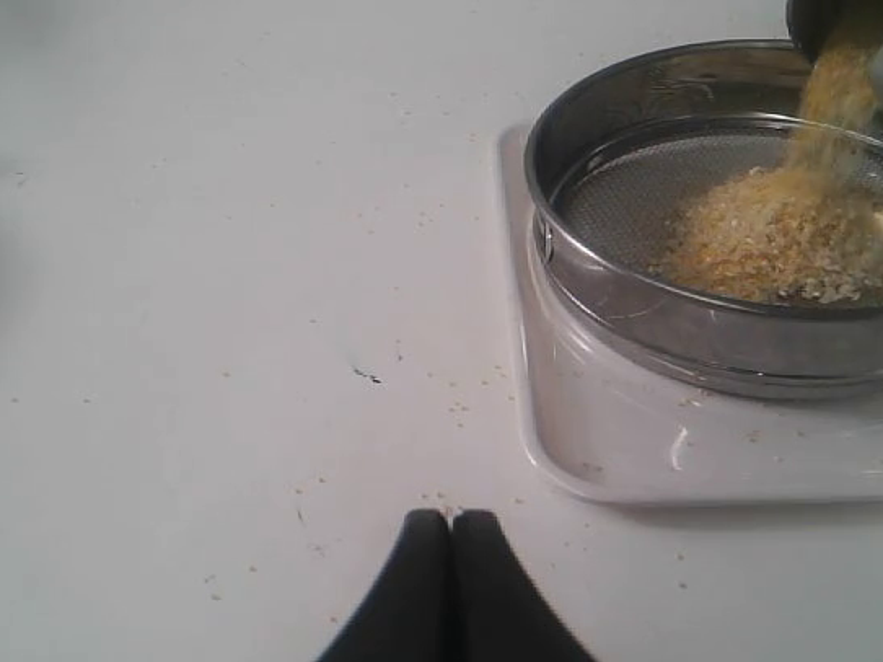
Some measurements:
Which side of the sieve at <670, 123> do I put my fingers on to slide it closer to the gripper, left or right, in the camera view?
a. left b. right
b
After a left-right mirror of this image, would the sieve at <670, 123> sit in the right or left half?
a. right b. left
b
